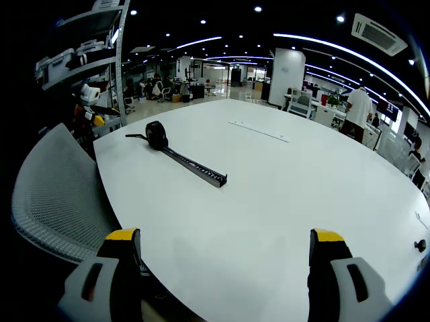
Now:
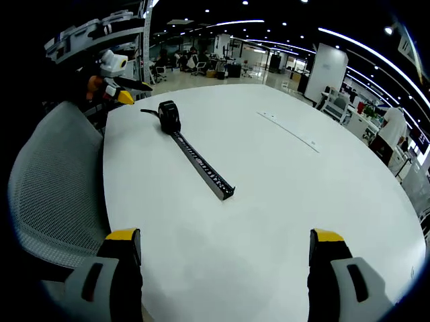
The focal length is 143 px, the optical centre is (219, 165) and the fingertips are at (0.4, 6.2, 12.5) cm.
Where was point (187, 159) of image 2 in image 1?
[181, 165]
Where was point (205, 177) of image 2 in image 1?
[200, 174]
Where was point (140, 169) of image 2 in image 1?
[140, 179]
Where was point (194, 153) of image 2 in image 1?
[186, 160]
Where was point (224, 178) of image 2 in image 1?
[216, 171]
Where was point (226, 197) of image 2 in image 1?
[221, 185]
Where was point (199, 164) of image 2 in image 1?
[193, 166]
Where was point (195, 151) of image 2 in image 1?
[186, 158]
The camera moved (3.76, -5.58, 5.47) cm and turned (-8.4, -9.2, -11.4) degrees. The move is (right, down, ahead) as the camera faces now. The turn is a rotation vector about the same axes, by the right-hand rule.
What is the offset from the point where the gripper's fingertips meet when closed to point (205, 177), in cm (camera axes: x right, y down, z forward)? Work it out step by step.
Match in image 1: (200, 174)
Lens distortion: small
Without the rotation = (200, 174) rotated by (8.4, 9.2, 11.4) degrees = (224, 151)
Shift in y = 151 - 177 = -26 px
Pixels from centre = 151 - 165 = -14 px
Depth = (focal length * move down - pixels from centre * move ahead) / shift = (143 * (-5.58) - (-14) * 5.47) / (-26) = (-797.94 - (-76.58)) / (-26) = -721.36 / (-26) = 27.7 cm
Right of the camera = (x - centre x) * depth / focal length = (205 - 219) * 27.7 / 143 = -2.7 cm
Down from the camera = (y - centre y) * depth / focal length = (177 - 165) * 27.7 / 143 = 2.3 cm
From the fingertips = (right, down, depth) - fingertips = (-2.7, 2.3, 27.7) - (0.4, 6.2, 12.5) = (-3.1, -3.9, 15.2) cm
If I closed now, would that point be between the fingertips? no
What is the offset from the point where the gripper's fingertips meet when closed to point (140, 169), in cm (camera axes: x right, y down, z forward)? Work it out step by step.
Match in image 1: (140, 179)
Lens distortion: significant, but it mostly cancels in the depth
Without the rotation = (140, 179) rotated by (8.4, 9.2, 11.4) degrees = (168, 145)
Shift in x = 168 - 140 = 28 px
Pixels from centre = 168 - 219 = -51 px
Depth = (focal length * move right - pixels from centre * move ahead) / shift = (143 * 3.76 - (-51) * 5.47) / 28 = (537.68 - (-278.97)) / 28 = 816.65 / 28 = 29.2 cm
Right of the camera: about -18.1 cm
Down from the camera: about 1.0 cm
From the fingertips = (right, down, depth) - fingertips = (-18.1, 1.0, 29.2) - (0.4, 6.2, 12.5) = (-18.5, -5.2, 16.7) cm
If I closed now, would that point be between the fingertips? no
